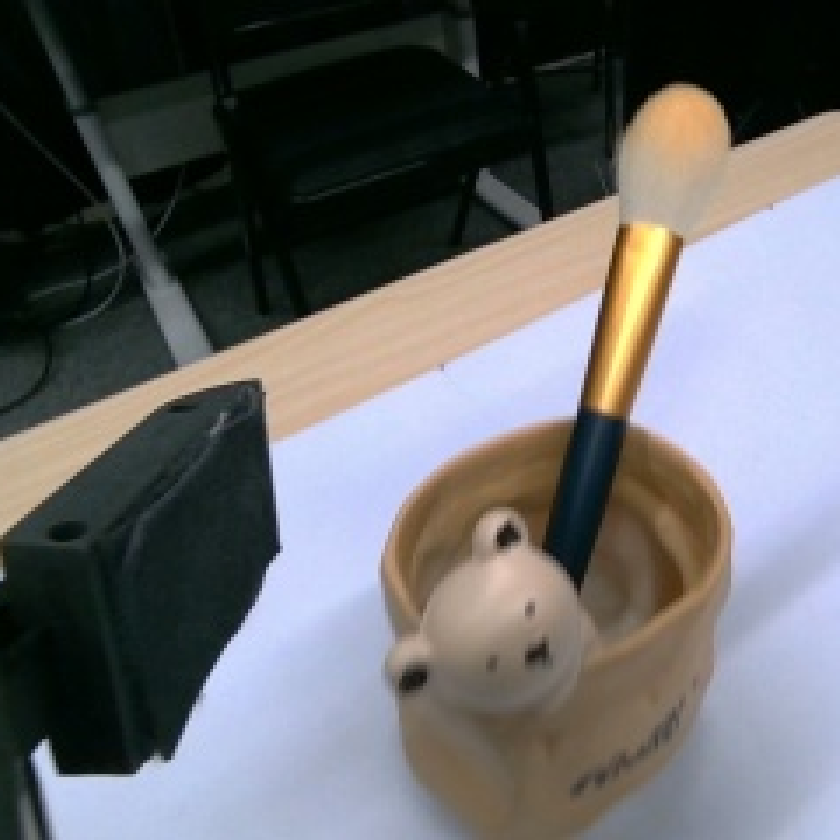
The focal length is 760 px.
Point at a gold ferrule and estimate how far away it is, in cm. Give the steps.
Pixel: (645, 257)
Edges: (599, 409), (654, 225)
Apparent size = sqrt((654 - 599)^2 + (409 - 225)^2) = 192 px
Real size: about 4.5 cm
Depth = focal length * real size / apparent size = 760 * 4.5 / 192 = 17.8 cm
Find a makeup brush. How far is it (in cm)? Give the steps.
Pixel: (673, 145)
Edges: (546, 536), (695, 87)
Apparent size = sqrt((695 - 546)^2 + (536 - 87)^2) = 473 px
Real size: about 11.2 cm
Depth = focal length * real size / apparent size = 760 * 11.2 / 473 = 18.0 cm
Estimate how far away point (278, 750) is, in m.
0.211
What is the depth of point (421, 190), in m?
1.052
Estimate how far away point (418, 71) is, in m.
1.183
